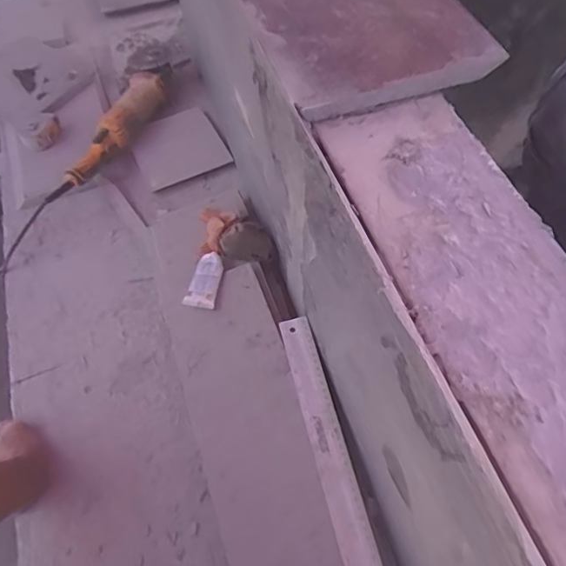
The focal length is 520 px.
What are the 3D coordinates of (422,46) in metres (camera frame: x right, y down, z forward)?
(0.139, -0.236, 0.510)

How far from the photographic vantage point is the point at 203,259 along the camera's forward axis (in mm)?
780

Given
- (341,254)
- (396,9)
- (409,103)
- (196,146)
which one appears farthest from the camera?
(196,146)

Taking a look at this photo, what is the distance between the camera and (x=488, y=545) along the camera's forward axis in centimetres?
33.9

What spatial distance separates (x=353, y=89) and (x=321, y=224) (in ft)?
0.420

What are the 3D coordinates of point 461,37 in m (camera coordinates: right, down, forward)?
(0.177, -0.244, 0.511)

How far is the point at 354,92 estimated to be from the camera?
0.477 m

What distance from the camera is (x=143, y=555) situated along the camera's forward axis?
669 mm

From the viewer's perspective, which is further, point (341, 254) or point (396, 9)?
point (396, 9)

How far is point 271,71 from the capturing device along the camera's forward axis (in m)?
0.512

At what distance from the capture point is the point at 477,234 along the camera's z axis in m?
0.419

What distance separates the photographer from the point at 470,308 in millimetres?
383

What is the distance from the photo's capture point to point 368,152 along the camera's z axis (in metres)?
0.470

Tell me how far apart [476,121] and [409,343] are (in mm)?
1439

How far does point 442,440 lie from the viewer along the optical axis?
35.9cm

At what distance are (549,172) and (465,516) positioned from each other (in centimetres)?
72.6

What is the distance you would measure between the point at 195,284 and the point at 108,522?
0.337m

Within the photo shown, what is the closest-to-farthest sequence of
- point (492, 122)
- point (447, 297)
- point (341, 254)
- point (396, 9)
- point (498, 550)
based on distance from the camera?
1. point (498, 550)
2. point (447, 297)
3. point (341, 254)
4. point (396, 9)
5. point (492, 122)

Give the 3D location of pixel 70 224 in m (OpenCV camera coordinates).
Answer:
(-0.396, -0.110, 0.950)

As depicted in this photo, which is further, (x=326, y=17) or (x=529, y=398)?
(x=326, y=17)

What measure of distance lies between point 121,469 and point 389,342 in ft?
1.642

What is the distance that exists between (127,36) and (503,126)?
1134 millimetres

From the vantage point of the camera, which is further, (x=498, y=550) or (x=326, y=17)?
(x=326, y=17)
